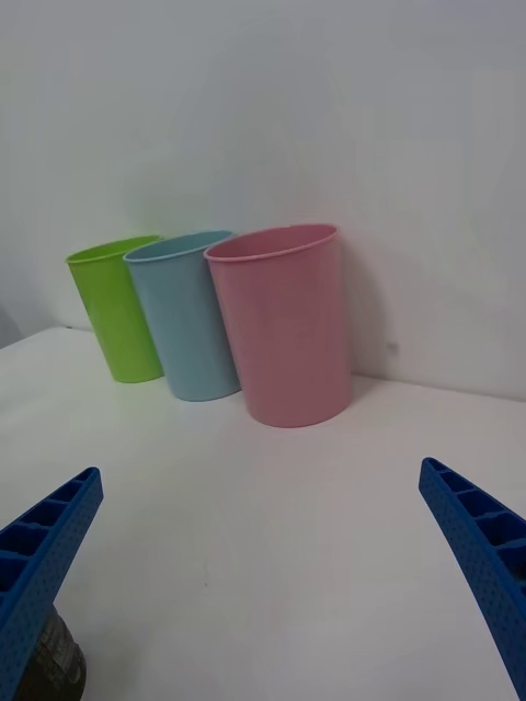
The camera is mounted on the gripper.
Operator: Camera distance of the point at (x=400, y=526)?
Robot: Looks like 375 mm.
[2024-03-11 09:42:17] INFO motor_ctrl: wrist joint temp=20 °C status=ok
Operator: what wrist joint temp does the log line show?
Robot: the log shows a wrist joint temp of 20 °c.
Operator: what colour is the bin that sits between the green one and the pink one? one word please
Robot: blue
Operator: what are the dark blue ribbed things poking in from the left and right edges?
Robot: the gripper's fingers
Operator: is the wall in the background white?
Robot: yes, it's white
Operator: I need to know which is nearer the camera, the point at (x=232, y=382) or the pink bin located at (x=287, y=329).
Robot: The nearer one is the pink bin located at (x=287, y=329).
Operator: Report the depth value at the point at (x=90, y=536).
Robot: About 433 mm.
